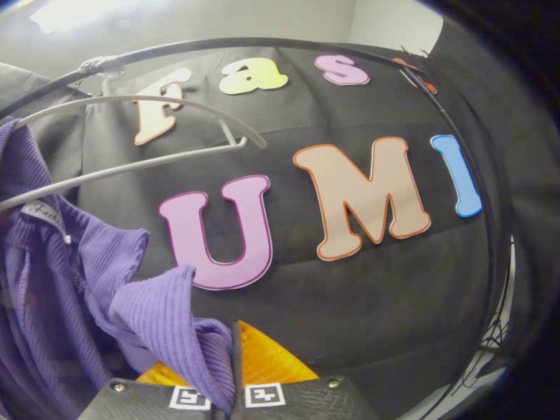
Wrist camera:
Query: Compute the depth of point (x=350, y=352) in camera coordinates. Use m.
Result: ~0.451 m
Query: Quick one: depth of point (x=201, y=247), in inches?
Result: ~20.2 in
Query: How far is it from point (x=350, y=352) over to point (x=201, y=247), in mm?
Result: ~485 mm
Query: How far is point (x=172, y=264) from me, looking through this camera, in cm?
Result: ~49.0 cm
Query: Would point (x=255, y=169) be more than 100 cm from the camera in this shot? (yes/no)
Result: no
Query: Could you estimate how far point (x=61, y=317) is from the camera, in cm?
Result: ~9.6 cm
